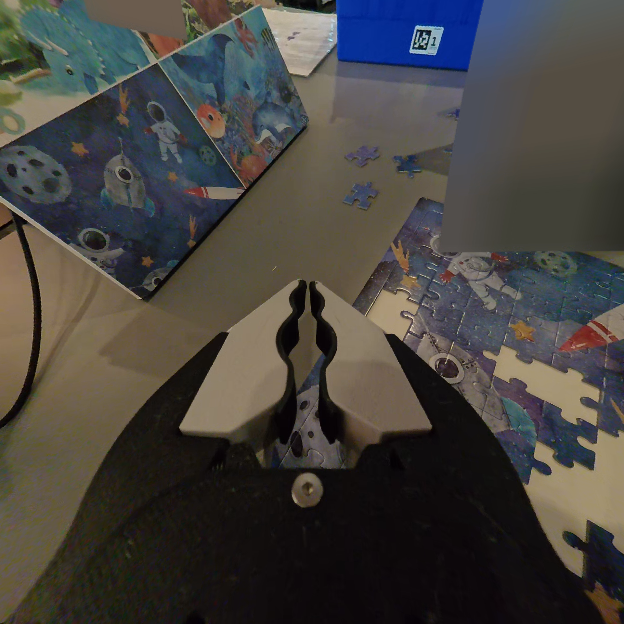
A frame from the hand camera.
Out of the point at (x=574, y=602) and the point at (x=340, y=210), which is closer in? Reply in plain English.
It's the point at (x=574, y=602).
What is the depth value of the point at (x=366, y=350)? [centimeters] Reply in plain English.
The camera is 9.0 cm from the point at (x=366, y=350).
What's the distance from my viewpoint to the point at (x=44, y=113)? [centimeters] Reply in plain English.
15.7 cm from the camera.
